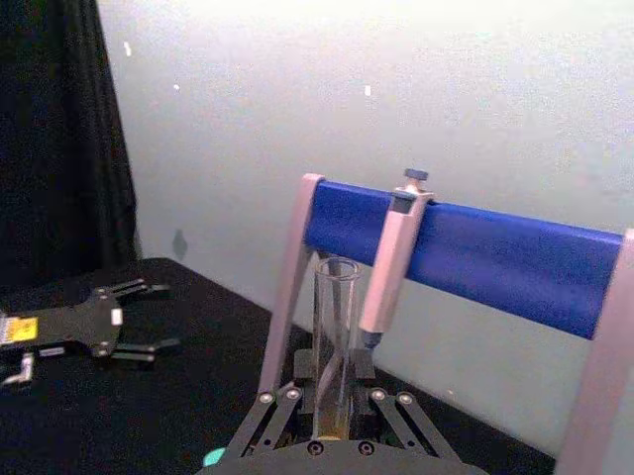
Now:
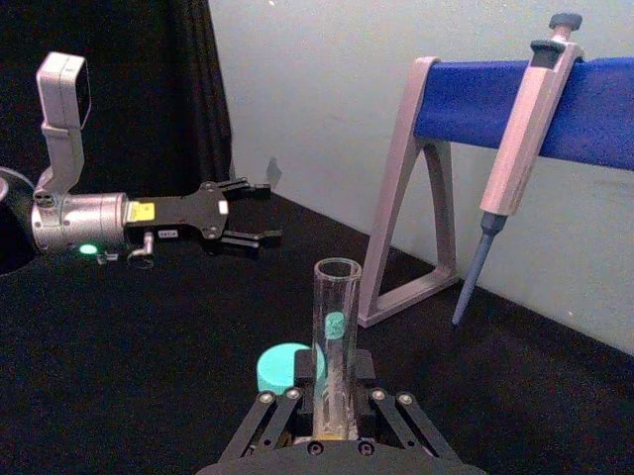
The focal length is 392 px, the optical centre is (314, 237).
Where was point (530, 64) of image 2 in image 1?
[391, 208]
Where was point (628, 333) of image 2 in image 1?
[495, 410]
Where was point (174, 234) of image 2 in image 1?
[60, 351]
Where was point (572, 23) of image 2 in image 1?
[420, 177]
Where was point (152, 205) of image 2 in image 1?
[33, 321]
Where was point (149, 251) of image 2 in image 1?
[27, 376]
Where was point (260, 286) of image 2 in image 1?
[160, 383]
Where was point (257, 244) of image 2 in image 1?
[152, 357]
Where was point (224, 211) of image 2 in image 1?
[117, 321]
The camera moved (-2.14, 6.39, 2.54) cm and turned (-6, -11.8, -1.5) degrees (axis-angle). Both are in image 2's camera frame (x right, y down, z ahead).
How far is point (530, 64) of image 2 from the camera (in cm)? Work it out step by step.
In image 1: (391, 208)
Lens distortion: small
With the camera's turn undone = (391, 208) rotated by (6, 11.8, 1.5) degrees = (483, 166)
Shift in y = 166 − 64 = 102 px
Pixels from centre = 166 − 237 = -71 px
Depth = (focal length × move down − pixels from centre × move ahead) ÷ shift = (392 × 6.39 − (-71) × 2.54) ÷ 102 = (2504.88 − (-180.34)) ÷ 102 = 2685.22 ÷ 102 = 26.3 cm
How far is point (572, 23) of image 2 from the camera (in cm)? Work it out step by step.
In image 1: (420, 177)
Lens distortion: small
With the camera's turn undone = (420, 177) rotated by (6, 11.8, 1.5) degrees = (519, 131)
Shift in y = 131 − 23 = 108 px
Pixels from centre = 131 − 237 = -106 px
Depth = (focal length × move down − pixels from centre × move ahead) ÷ shift = (392 × 6.39 − (-106) × 2.54) ÷ 108 = (2504.88 − (-269.24)) ÷ 108 = 2774.12 ÷ 108 = 25.7 cm
